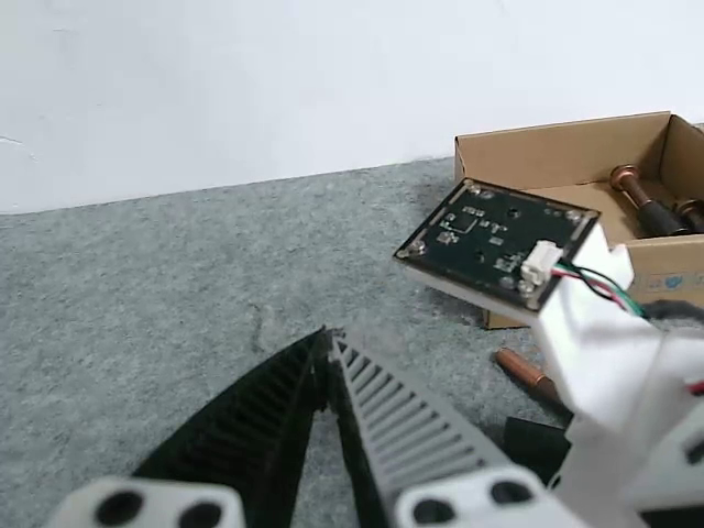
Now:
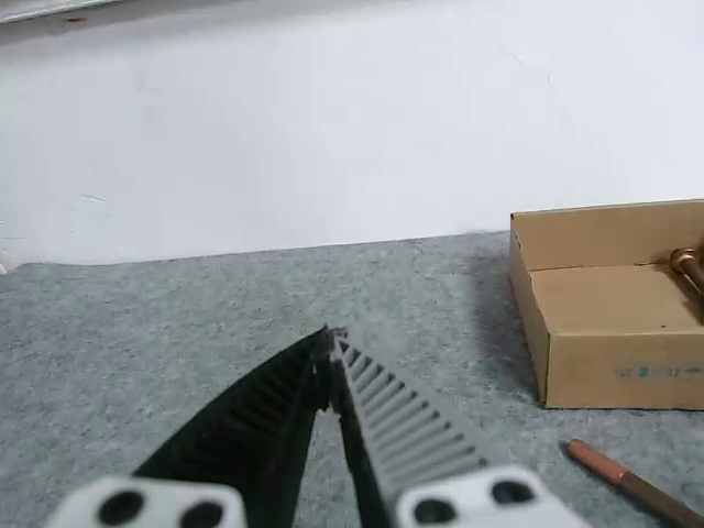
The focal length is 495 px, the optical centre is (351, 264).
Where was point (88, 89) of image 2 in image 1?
out of view
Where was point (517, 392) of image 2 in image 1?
[462, 315]
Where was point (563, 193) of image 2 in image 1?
[509, 114]
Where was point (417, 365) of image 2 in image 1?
[364, 296]
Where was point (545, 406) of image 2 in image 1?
[488, 327]
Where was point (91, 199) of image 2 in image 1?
[8, 141]
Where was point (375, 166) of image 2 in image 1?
[315, 92]
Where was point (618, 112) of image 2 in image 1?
[563, 25]
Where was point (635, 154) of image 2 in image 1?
[579, 70]
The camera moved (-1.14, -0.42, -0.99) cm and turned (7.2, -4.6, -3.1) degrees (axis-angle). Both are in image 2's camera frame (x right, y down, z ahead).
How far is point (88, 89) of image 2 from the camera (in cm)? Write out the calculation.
In image 1: out of view, so can't triangulate
Depth by eye ≈ 45.5 cm
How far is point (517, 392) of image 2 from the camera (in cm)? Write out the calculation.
In image 1: (462, 315)
Lens distortion: small
Corrected for the turn = (462, 315) rotated by (-7.2, 4.6, 3.1) degrees = (503, 388)
Parallax in x = 503 - 517 = -14 px
Pixels from centre = 503 - 351 = 152 px
Depth = (focal length * move right - pixels from centre * move ahead) / parallax = (495 * (-1.14) - 152 * (-0.99)) / (-14) = (-564.3 - (-150.48)) / (-14) = -413.82 / (-14) = 29.6 cm
